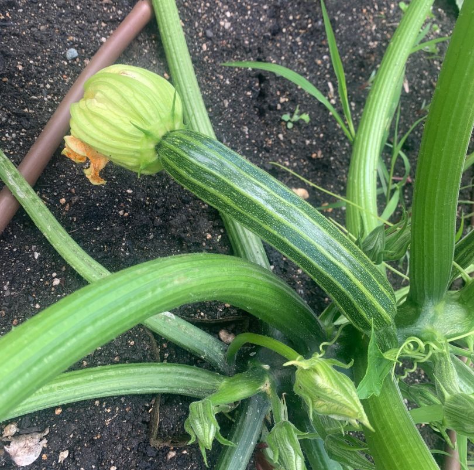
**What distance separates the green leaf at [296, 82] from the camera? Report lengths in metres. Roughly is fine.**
0.51

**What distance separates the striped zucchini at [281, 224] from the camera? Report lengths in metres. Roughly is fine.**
0.38

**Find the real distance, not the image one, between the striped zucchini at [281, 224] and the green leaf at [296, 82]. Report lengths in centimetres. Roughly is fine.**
18

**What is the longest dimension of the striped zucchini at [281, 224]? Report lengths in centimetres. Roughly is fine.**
17

